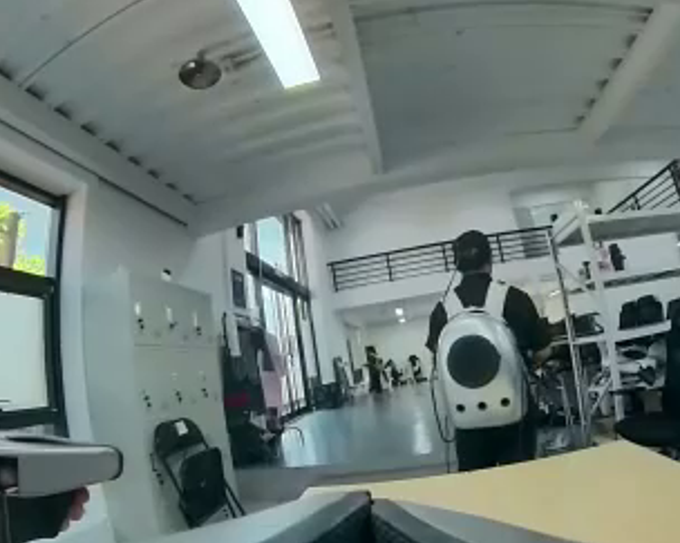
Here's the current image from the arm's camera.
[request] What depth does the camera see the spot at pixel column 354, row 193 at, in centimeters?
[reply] 293.9 cm
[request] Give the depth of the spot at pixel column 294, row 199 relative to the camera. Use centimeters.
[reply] 293.8 cm
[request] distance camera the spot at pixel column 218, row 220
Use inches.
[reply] 123.4 in
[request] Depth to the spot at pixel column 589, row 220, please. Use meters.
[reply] 1.949 m
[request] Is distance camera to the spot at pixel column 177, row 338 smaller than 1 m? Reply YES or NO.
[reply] NO
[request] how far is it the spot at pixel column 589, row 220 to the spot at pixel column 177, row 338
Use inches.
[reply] 111.7 in
